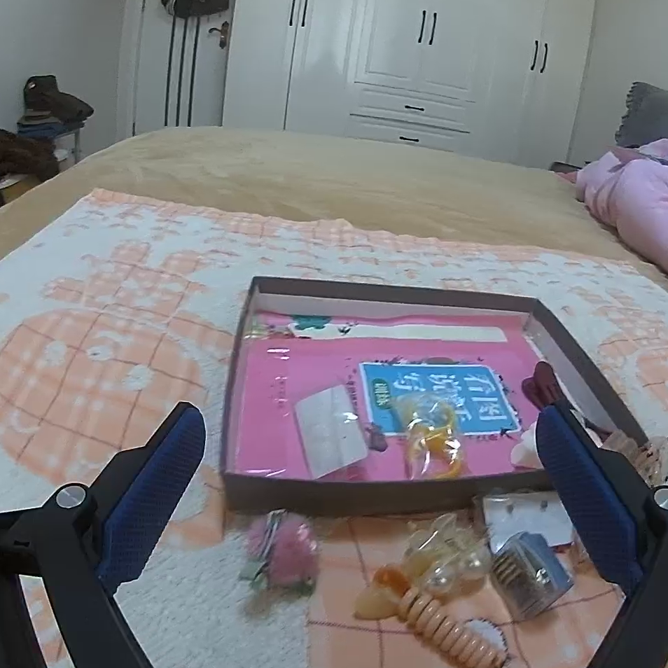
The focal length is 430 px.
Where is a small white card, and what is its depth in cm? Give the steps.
Pixel: (331, 429)
Edge pixels: (302, 441), (359, 419)
Span in the image = √((359 − 302)² + (441 − 419)²) = 61 px
True span ≈ 4.0 cm
Depth = focal length × true span / span in the image = 430 × 4.0 / 61 = 28.2 cm
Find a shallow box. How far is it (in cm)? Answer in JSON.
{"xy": [307, 337], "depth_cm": 38.1}
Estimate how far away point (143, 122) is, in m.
2.77
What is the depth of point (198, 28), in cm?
246.5
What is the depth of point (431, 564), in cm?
18.5
